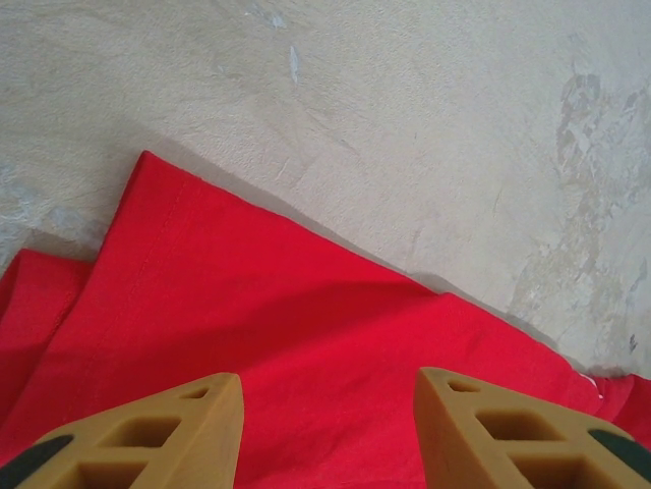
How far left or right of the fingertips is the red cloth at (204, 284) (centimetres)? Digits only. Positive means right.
-4.6
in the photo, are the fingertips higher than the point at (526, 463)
yes
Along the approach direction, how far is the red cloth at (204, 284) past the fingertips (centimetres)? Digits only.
6.1
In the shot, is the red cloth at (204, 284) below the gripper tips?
no
